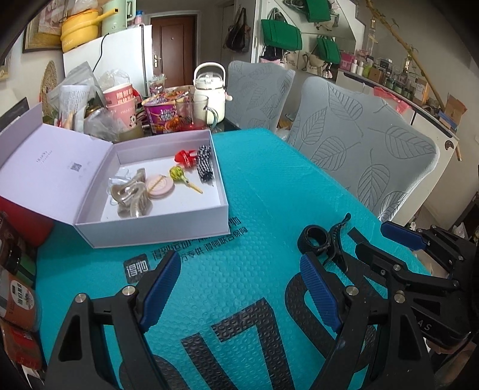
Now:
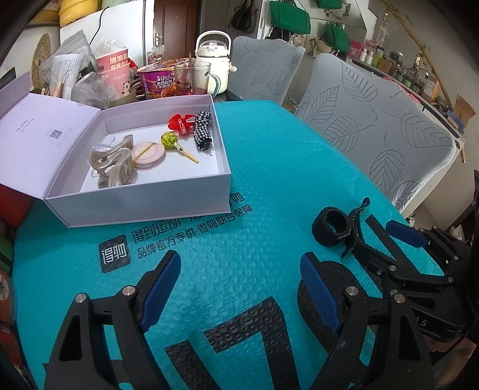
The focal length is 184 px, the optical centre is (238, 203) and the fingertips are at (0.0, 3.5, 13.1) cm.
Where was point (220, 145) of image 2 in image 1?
[219, 178]
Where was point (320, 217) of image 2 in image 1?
[303, 234]
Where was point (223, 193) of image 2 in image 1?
[223, 219]
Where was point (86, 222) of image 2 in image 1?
[110, 243]
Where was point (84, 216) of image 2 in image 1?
[109, 239]
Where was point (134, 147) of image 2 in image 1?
[147, 180]
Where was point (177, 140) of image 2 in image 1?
[183, 173]
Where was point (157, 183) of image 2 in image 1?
[170, 214]
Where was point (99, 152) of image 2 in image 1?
[117, 185]
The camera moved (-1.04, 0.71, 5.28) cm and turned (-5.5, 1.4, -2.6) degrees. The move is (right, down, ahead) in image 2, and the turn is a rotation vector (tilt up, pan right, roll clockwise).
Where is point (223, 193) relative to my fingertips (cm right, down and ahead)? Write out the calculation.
Match in image 1: (223, 219)
Lens distortion: small
Corrected for the turn = (223, 219) rotated by (5.5, -1.4, 2.6) degrees = (218, 201)
Disparity in y = 201 - 193 = 8 px, too small to triangulate
Depth by eye ≈ 18.4 cm
Right of the camera = (x - centre x) * depth / focal length = (223 - 238) * 18.4 / 184 = -1.5 cm
Down from the camera = (y - centre y) * depth / focal length = (193 - 203) * 18.4 / 184 = -1.0 cm
From the fingertips = (right, down, depth) - fingertips = (-1.5, -1.0, 18.4) - (0.0, 3.5, 13.1) = (-1.5, -4.5, 5.3) cm
Is that point where the fingertips would close? no
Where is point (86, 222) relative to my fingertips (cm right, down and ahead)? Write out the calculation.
Match in image 1: (110, 243)
Lens distortion: too large to triangulate
Depth by eye ≈ 16.6 cm
Right of the camera ≈ -18.5 cm
Down from the camera ≈ 2.3 cm
From the fingertips = (right, down, depth) - fingertips = (-18.5, 2.3, 16.6) - (0.0, 3.5, 13.1) = (-18.5, -1.2, 3.5) cm
Is that point where the fingertips would close? no
